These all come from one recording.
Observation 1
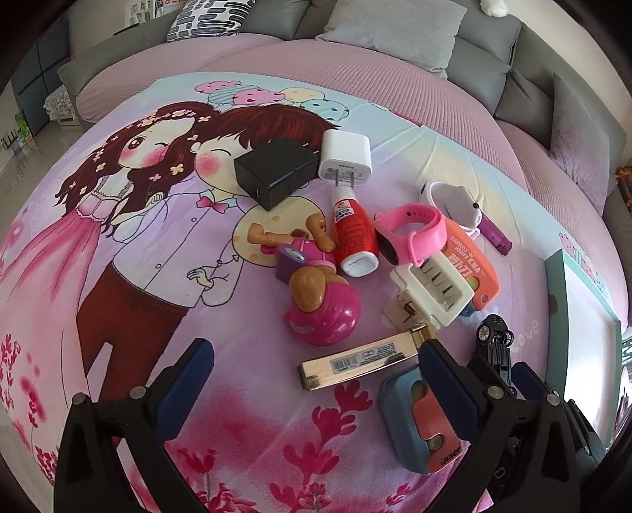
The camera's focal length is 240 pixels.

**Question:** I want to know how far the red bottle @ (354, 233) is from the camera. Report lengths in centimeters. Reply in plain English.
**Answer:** The camera is separated from the red bottle @ (354, 233) by 13.8 cm.

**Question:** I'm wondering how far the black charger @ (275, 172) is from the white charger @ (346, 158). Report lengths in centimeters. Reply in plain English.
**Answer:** Going straight from the white charger @ (346, 158) to the black charger @ (275, 172) covers 5.8 cm.

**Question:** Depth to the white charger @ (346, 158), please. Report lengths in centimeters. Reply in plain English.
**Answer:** The scene depth at the white charger @ (346, 158) is 17.4 cm.

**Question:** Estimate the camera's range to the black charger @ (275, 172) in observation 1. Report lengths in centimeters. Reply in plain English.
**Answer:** From the look of it, the black charger @ (275, 172) in observation 1 is 15.6 cm from the camera.

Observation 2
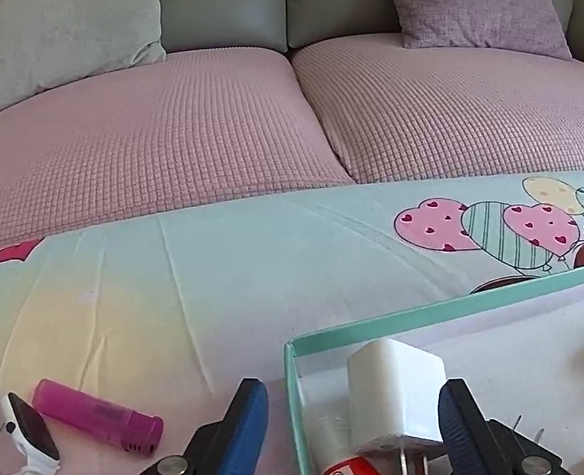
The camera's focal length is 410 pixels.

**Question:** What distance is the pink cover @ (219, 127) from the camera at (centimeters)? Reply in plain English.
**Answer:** The pink cover @ (219, 127) sits 42.4 cm from the camera.

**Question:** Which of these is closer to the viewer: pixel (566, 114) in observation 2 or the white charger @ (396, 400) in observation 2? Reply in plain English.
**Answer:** From the camera's viewpoint, the closer of pixel (566, 114) in observation 2 and the white charger @ (396, 400) in observation 2 is the white charger @ (396, 400) in observation 2.

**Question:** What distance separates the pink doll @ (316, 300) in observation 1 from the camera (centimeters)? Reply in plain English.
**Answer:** From the lens, the pink doll @ (316, 300) in observation 1 is about 11.0 cm away.

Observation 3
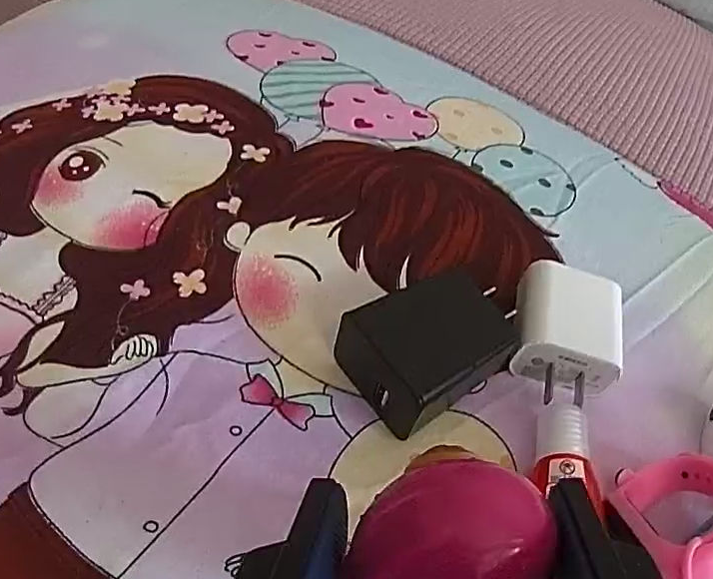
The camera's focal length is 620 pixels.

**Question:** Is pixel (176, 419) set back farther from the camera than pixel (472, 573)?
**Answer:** yep

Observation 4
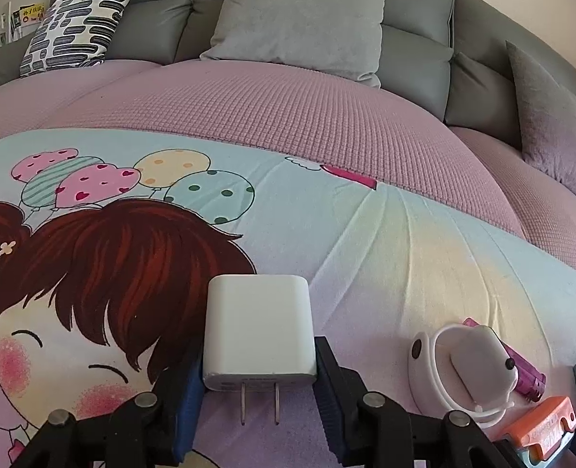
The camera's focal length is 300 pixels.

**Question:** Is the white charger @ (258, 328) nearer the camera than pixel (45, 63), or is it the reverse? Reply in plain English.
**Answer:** Looking at the white charger @ (258, 328) and pixel (45, 63), the camera sits closer to the white charger @ (258, 328).

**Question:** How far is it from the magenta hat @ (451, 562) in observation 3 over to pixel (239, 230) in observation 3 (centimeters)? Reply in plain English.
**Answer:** Between the magenta hat @ (451, 562) in observation 3 and pixel (239, 230) in observation 3, the distance is 18.0 cm.

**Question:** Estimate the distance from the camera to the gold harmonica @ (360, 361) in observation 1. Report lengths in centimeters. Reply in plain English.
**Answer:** From the look of it, the gold harmonica @ (360, 361) in observation 1 is 11.6 cm from the camera.

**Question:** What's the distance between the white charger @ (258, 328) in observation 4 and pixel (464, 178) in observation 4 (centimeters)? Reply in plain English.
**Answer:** Between the white charger @ (258, 328) in observation 4 and pixel (464, 178) in observation 4, the distance is 36.1 cm.

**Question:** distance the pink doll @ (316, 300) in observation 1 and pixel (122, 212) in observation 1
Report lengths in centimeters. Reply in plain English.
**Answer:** The real-world distance between the pink doll @ (316, 300) in observation 1 and pixel (122, 212) in observation 1 is approximately 17.9 cm.

